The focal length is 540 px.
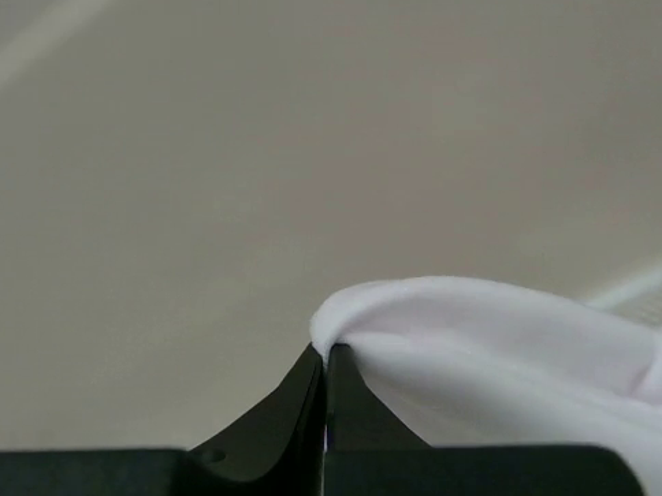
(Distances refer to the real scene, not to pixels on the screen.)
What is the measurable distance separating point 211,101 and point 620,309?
0.421m

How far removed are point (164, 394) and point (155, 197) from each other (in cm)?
22.4

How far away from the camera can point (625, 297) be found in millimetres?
514

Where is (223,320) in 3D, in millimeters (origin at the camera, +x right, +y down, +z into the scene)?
(-97, 66, 488)

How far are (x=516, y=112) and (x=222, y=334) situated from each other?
1.027 feet

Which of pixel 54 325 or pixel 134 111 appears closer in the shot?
pixel 134 111

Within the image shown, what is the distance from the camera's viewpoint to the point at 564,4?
35.7 centimetres

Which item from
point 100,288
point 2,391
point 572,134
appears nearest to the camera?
point 572,134

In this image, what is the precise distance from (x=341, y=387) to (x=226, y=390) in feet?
1.519

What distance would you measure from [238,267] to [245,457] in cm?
38.9

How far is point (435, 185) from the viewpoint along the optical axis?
426 millimetres

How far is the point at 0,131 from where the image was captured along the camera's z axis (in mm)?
381

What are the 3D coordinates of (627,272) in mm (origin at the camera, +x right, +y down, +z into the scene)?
(280, 23, 496)

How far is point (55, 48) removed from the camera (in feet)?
1.183

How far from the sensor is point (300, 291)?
0.475m

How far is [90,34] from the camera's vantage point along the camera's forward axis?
35.4 centimetres

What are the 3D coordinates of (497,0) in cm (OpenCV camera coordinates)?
(10.8, -16.0, 35.3)

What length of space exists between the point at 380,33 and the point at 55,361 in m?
0.405

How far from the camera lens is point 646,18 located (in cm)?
36.5

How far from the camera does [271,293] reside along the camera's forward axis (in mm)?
474

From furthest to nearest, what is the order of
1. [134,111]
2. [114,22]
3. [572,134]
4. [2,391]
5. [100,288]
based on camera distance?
[2,391] > [100,288] > [572,134] > [134,111] > [114,22]

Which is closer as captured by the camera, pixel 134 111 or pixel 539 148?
pixel 134 111
